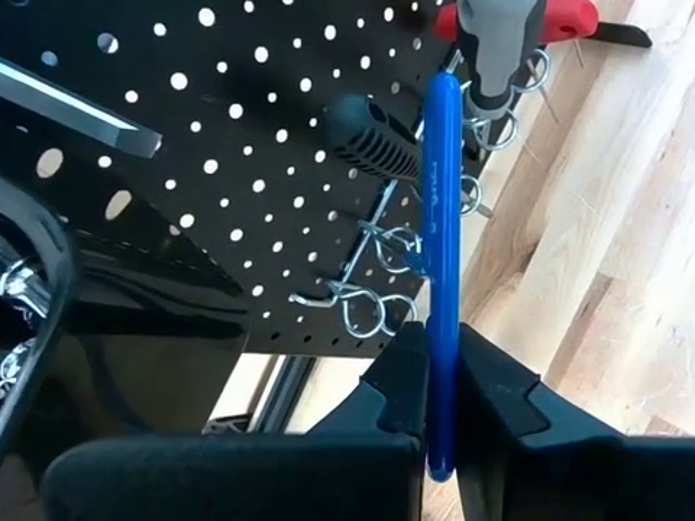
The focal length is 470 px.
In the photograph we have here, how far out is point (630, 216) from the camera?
28.1 cm

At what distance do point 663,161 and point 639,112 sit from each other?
3.8cm

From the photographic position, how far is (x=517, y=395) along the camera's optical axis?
0.221ft

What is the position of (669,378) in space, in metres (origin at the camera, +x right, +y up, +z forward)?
(0.186, -0.068, 0.252)

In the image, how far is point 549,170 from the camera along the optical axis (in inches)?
12.54

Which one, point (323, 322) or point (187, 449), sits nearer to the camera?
point (187, 449)

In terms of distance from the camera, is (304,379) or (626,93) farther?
(304,379)

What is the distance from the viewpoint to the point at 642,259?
27.2cm

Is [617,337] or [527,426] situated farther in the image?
[617,337]

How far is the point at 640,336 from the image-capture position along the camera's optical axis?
0.872ft

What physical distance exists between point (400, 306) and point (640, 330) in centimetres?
15.8

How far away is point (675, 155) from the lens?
10.63 inches

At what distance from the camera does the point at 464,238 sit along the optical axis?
1.153 ft

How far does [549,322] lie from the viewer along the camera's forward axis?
0.301 m

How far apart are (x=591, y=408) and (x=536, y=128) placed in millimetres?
197

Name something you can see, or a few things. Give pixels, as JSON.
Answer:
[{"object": "peg board", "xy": [213, 188]}]

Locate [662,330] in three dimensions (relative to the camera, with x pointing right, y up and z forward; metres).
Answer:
(0.186, -0.041, 0.259)

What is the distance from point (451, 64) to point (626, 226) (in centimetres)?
15.1
